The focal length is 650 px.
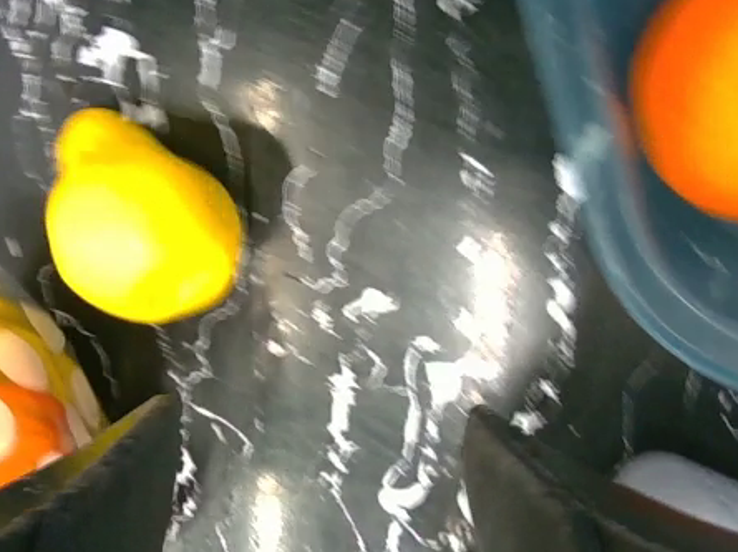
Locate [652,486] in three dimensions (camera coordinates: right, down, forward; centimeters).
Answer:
(11.5, 8.6, 26.4)

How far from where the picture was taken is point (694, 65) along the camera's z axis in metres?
0.18

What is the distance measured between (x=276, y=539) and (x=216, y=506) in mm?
39

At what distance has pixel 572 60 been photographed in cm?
23.9

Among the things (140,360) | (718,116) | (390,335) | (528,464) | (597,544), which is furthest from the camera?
(140,360)

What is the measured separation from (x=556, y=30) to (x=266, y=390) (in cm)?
20.0

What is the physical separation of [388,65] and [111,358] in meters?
0.20

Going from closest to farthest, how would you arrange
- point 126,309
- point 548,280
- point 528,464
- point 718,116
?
1. point 528,464
2. point 718,116
3. point 126,309
4. point 548,280

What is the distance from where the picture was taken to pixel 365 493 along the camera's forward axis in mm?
330

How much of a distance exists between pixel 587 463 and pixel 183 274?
0.20m

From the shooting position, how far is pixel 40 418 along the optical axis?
0.754ft

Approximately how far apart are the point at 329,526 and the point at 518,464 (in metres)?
0.27

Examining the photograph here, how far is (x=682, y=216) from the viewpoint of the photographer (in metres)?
0.25

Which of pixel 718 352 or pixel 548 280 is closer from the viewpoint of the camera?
pixel 718 352

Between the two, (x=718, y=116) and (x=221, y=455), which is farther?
(x=221, y=455)

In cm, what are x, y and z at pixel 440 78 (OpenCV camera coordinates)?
(2.6, -7.3, 25.0)

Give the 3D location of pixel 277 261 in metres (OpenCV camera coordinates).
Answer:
(-0.041, -0.006, 0.291)

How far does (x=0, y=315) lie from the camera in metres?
0.24

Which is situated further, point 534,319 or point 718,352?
point 534,319

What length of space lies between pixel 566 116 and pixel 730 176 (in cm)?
7.5

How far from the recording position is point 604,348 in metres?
0.28

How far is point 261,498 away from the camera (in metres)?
0.35

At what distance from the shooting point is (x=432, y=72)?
25.0 cm
